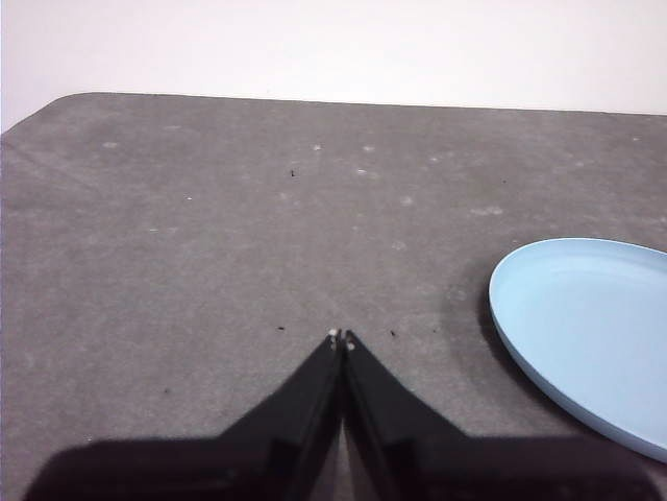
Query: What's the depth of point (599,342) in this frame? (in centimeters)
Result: roughly 31.1 cm
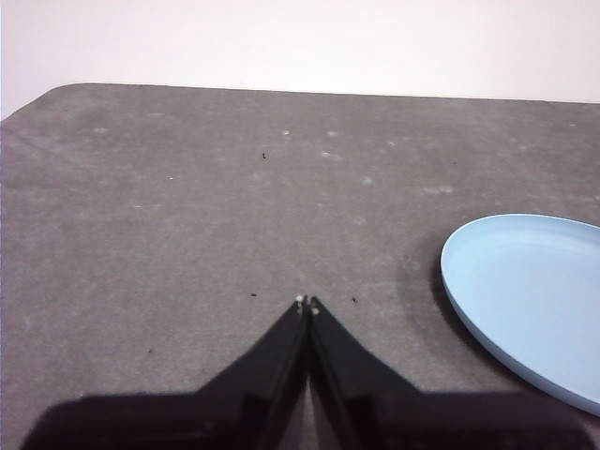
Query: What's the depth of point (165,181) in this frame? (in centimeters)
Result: roughly 44.4 cm
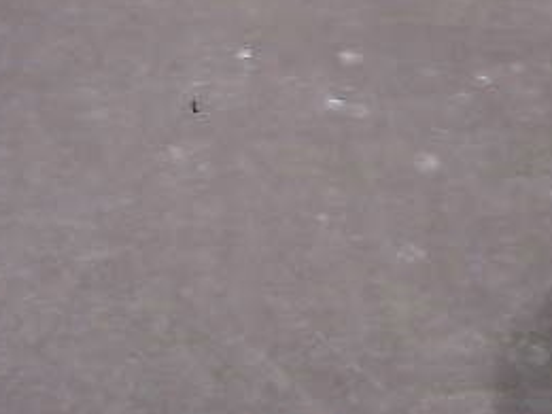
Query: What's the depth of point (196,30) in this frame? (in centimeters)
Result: roughly 62.2 cm
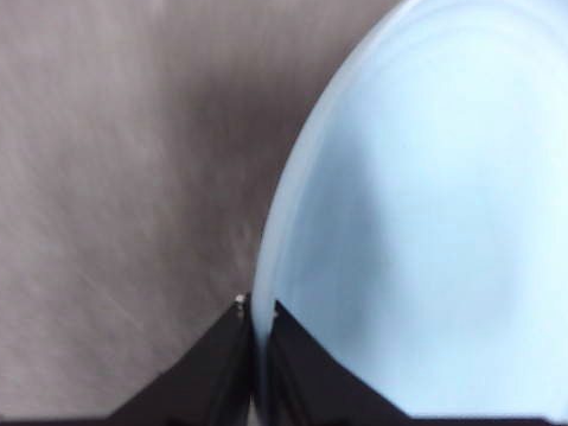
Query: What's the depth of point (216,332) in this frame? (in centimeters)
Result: roughly 10.8 cm
